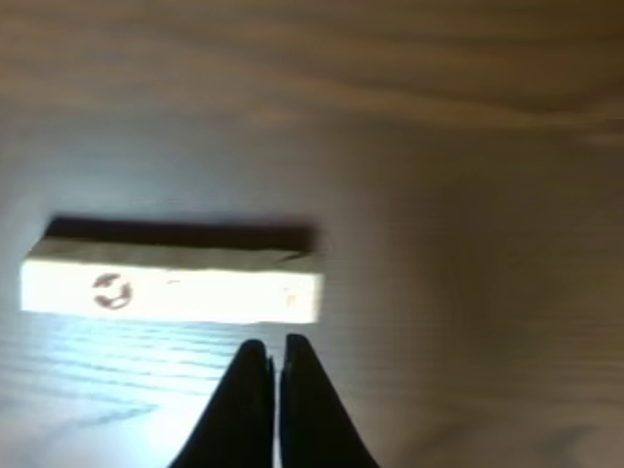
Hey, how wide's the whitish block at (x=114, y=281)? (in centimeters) Approx. 4 centimeters.
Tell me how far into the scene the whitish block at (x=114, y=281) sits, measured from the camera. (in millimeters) Approx. 312 millimeters.
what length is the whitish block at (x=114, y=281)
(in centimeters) Approx. 15 centimeters.
